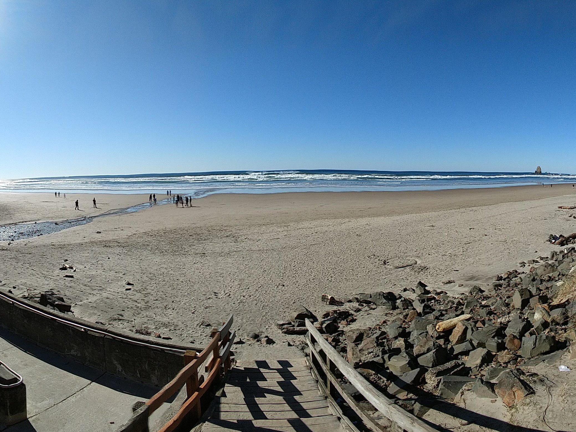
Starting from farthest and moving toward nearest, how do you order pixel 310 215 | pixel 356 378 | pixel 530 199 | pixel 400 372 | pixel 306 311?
1. pixel 530 199
2. pixel 310 215
3. pixel 306 311
4. pixel 400 372
5. pixel 356 378

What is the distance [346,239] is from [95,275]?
1071 cm

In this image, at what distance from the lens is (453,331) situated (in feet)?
27.2

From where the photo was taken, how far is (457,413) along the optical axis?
19.0ft

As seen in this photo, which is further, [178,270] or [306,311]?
[178,270]

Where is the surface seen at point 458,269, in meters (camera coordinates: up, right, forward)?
(-1.70, 5.42, 14.96)

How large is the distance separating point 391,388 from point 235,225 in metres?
22.2

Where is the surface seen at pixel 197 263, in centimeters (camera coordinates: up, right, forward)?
(-178, -333, 1774)

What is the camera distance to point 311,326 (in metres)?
7.92

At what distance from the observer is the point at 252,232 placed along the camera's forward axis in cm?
2503

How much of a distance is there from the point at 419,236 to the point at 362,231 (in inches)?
124

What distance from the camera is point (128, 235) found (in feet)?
82.4

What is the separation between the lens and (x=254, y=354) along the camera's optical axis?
9.00 metres

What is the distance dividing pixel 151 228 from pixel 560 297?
2307cm

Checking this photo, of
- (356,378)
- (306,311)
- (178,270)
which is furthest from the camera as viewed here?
(178,270)

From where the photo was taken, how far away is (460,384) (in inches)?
247

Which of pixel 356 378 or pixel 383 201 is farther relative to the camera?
pixel 383 201

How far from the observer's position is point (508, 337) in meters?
7.36

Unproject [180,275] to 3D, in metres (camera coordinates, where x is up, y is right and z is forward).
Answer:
(-2.00, -3.59, 16.09)

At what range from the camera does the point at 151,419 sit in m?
7.20

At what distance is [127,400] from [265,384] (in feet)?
8.21

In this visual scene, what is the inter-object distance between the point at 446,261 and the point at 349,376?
37.3 feet

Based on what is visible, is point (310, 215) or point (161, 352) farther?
point (310, 215)
